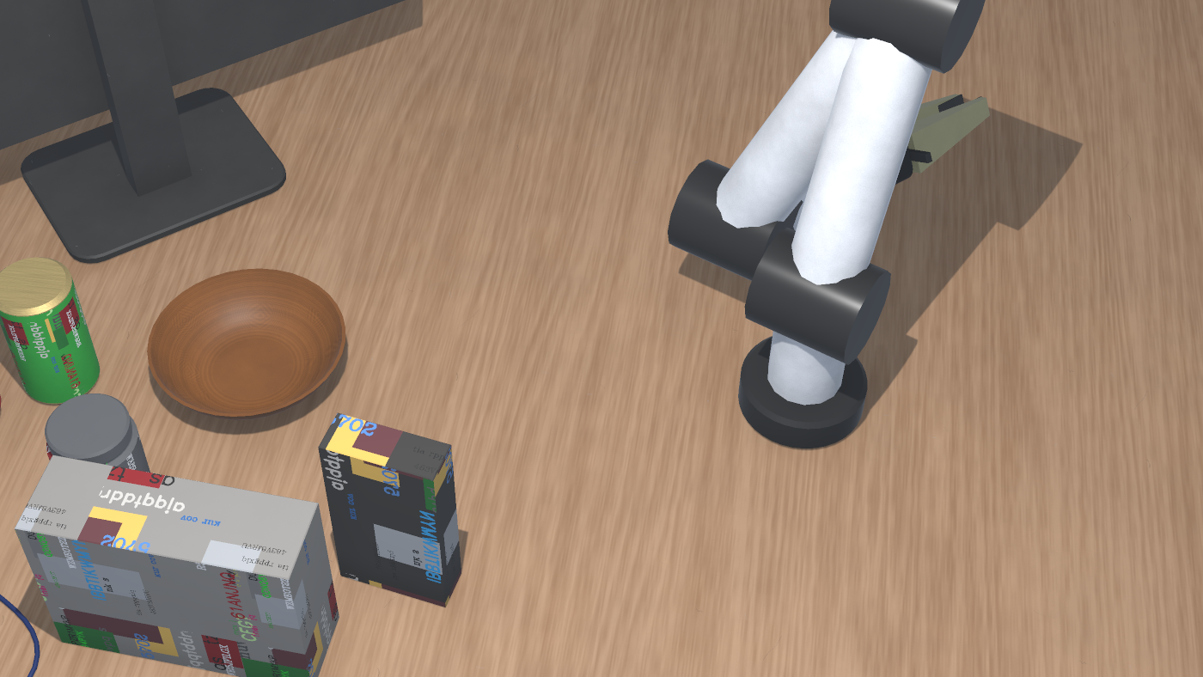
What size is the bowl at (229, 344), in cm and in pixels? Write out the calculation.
Real size ≈ 16.8 cm
Edge pixels: (148, 344), (344, 344)
Apparent size = 344 - 148 = 196 px
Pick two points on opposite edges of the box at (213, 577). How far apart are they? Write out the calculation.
Real size ≈ 23.2 cm
Edge pixels: (21, 543), (335, 599)
Apparent size = √((335 - 21)² + (599 - 543)²) = 319 px
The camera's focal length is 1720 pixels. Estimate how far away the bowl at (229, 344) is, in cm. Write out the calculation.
Distance from the camera = focal length × real size / apparent size = 1720 × 16.8 / 196 = 147.4 cm
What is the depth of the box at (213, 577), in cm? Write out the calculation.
Distance from the camera = focal length × real size / apparent size = 1720 × 23.2 / 319 = 125.1 cm
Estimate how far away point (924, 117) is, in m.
1.607
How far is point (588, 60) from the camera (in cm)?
179.8
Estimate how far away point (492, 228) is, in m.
1.634
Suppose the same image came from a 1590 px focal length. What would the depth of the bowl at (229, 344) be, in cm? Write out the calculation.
Distance from the camera = focal length × real size / apparent size = 1590 × 16.8 / 196 = 136.3 cm
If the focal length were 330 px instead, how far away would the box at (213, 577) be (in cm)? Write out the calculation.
Distance from the camera = focal length × real size / apparent size = 330 × 23.2 / 319 = 24.0 cm
